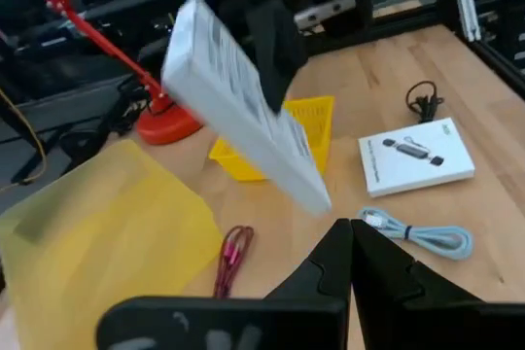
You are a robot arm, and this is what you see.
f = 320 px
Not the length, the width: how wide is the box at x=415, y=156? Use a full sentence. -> Width-wise, the box at x=415, y=156 comes in at 4.6 in.
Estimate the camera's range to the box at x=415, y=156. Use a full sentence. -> Looking through the camera, the box at x=415, y=156 is about 14.5 in away.
